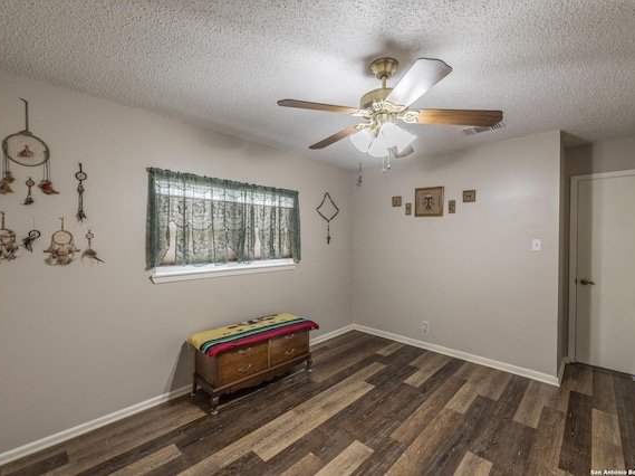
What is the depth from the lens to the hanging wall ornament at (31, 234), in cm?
190.5
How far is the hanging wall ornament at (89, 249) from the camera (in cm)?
214.5
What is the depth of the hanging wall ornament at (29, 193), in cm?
191.2
